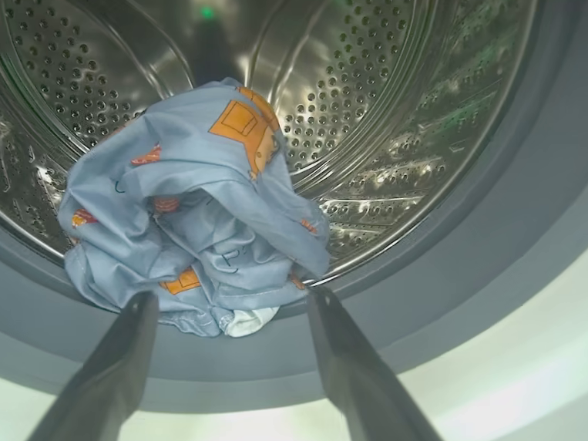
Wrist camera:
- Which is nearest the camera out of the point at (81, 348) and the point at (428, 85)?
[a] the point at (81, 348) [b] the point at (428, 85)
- a
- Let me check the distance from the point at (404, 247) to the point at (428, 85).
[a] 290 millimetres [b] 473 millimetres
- a
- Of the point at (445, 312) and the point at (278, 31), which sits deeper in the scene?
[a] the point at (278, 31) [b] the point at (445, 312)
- a
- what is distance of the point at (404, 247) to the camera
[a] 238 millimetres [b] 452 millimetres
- a
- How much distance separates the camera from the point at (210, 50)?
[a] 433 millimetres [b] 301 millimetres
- a
